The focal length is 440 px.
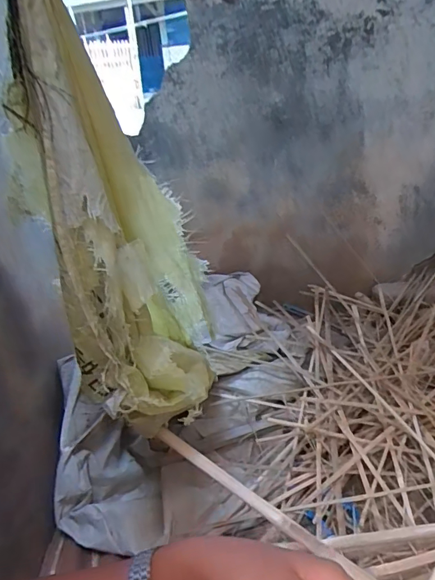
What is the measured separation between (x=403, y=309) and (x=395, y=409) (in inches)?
17.11

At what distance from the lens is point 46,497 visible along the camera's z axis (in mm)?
809

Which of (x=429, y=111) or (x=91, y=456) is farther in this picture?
(x=429, y=111)

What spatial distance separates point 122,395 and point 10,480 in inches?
10.81

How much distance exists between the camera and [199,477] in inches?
35.13

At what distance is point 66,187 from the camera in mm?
508

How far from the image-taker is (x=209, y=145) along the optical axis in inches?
50.03

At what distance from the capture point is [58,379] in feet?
3.040

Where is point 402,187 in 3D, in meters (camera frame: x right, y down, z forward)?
(0.564, -0.310, 1.330)

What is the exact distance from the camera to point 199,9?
3.681ft

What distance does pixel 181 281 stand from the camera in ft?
2.529

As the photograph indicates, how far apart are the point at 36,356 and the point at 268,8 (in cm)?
99.6

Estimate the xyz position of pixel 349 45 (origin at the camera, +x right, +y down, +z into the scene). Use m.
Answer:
(0.342, -0.628, 1.150)

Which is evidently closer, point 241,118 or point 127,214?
point 127,214

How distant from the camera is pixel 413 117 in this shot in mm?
1248

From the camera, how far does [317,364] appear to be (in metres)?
1.128

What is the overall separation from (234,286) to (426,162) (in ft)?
2.232

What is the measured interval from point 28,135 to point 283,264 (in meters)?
0.968

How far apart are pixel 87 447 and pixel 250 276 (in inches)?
28.30

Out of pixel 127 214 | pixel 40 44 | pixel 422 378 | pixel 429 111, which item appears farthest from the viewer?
pixel 429 111

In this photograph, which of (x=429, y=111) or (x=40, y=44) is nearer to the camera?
(x=40, y=44)

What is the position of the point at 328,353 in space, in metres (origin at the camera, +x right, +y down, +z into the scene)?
(0.280, 0.160, 1.089)

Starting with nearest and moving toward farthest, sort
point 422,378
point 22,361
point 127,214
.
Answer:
point 127,214 < point 22,361 < point 422,378
